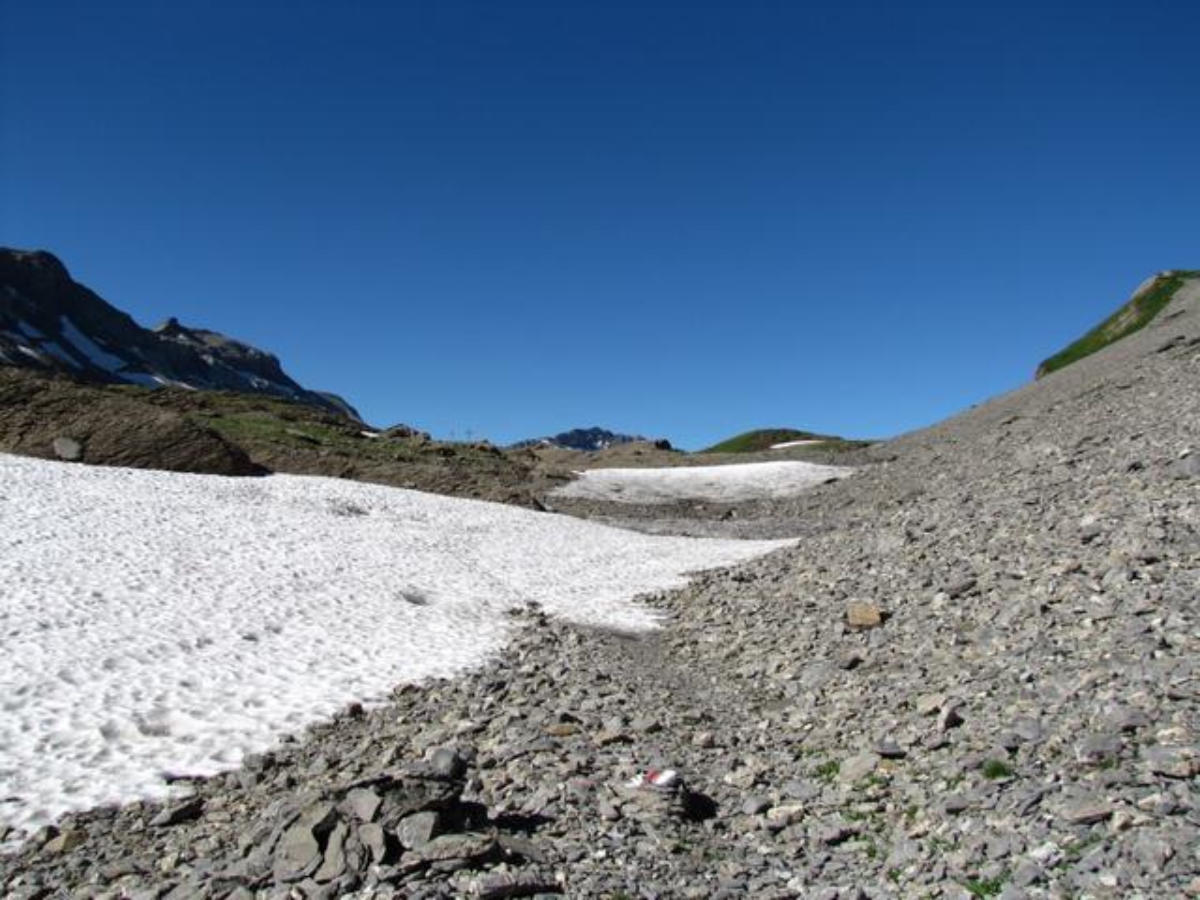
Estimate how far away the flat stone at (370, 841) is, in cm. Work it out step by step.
Endpoints: (361, 824), (383, 861)
True size ≈ 39.0 cm
Size in the image = sqrt((383 - 361)^2 + (861 - 824)^2) = 43 px
Focal length ≈ 800 px
Depth = focal length * true size / size in the image = 800 * 39.0 / 43 = 725.6 cm
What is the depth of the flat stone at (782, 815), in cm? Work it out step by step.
Endpoints: (765, 824), (803, 805)
True size ≈ 45.0 cm
Size in the image = sqrt((803 - 765)^2 + (824 - 805)^2) = 42 px
Depth = focal length * true size / size in the image = 800 * 45.0 / 42 = 857.1 cm
